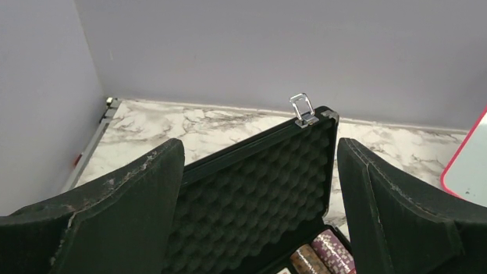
Relative to the hand, does the case at (x=251, y=208) fall on the left or right? Reply in plain English.
Left, as far as I can tell.
Given the gripper's current pointing direction, how far ahead of the fingertips is the case at (x=251, y=208)? Reply in plain English.
Roughly 96 millimeters ahead of the tips.
